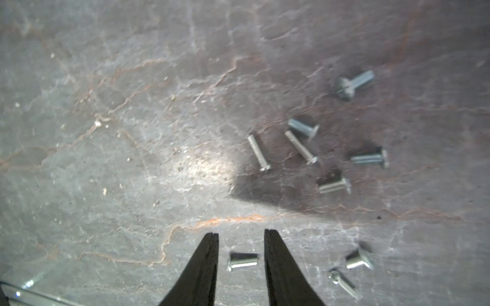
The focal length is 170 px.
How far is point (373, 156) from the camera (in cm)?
9.6
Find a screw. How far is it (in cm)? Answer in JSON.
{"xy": [305, 153], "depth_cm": 10.2}
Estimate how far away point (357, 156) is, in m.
0.098
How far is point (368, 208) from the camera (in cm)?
10.6
